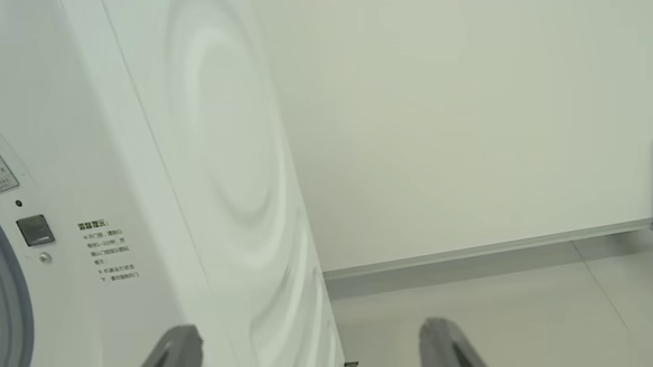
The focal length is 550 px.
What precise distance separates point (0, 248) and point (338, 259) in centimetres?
71.7

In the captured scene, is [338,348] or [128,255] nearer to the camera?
[128,255]

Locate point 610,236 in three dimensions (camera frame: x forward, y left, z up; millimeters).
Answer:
(1093, -559, -106)

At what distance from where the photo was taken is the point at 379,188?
99.5 cm

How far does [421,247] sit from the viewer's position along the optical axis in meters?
1.028

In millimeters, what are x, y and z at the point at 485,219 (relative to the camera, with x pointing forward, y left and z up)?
(1002, -285, -67)

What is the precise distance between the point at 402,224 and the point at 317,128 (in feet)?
0.766

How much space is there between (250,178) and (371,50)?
0.448m

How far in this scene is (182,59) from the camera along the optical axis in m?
0.441

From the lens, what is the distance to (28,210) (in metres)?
0.371

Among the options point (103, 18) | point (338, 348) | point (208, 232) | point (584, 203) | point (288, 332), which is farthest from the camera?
point (584, 203)

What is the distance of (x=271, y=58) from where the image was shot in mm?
929

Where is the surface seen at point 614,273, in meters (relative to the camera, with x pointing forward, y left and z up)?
(0.969, -0.506, -0.159)

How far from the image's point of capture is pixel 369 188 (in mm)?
996

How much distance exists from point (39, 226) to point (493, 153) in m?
0.764

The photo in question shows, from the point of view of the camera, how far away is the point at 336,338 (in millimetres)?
831

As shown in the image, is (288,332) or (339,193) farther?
(339,193)

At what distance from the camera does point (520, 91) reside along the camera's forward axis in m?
0.928

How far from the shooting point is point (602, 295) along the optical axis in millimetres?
917

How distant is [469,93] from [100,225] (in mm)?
715

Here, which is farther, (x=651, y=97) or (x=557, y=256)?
(x=557, y=256)

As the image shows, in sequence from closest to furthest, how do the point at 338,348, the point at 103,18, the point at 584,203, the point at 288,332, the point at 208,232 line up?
the point at 103,18 < the point at 208,232 < the point at 288,332 < the point at 338,348 < the point at 584,203

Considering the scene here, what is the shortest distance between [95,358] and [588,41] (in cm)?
84.0
